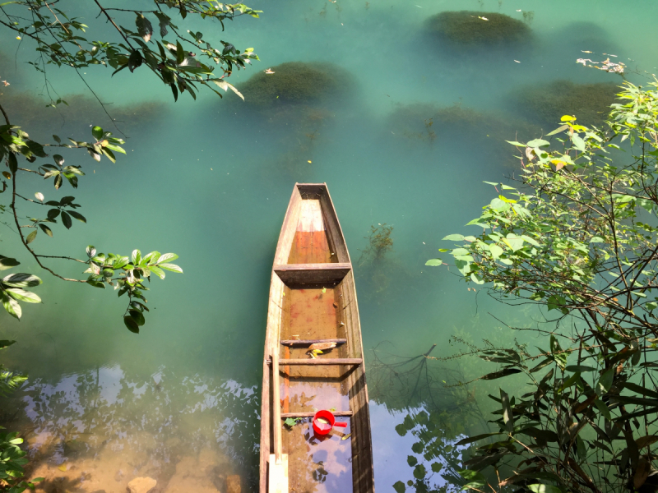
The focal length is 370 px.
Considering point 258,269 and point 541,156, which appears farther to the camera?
point 258,269

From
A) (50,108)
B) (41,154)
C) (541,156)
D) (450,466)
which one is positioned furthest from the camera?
(50,108)

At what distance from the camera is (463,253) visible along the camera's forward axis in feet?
7.84

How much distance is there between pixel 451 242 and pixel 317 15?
775 cm

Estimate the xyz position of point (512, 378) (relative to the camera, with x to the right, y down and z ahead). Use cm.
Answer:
(226, 163, 453)

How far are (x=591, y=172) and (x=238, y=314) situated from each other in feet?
18.8

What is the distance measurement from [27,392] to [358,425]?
3.76 meters

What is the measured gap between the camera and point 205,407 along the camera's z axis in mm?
4230

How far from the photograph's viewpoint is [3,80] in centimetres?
755

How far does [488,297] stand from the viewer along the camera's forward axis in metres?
5.14

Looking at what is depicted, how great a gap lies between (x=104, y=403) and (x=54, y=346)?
1.07 m

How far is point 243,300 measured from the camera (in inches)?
201

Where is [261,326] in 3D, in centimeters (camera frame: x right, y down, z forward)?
(-89, 105, 482)

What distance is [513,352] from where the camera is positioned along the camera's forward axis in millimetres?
2506

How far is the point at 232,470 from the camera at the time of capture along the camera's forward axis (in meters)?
3.83

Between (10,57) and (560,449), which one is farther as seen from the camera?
(10,57)

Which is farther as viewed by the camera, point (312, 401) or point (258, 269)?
point (258, 269)

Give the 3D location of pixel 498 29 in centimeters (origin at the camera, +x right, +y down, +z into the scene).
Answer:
(451, -577, 975)

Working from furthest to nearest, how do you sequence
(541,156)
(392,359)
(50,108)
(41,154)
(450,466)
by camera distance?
(50,108), (392,359), (450,466), (541,156), (41,154)

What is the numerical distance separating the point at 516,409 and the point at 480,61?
354 inches

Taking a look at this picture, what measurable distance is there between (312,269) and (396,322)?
134 cm

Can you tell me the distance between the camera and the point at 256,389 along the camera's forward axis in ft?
14.3

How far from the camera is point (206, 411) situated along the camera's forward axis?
421cm
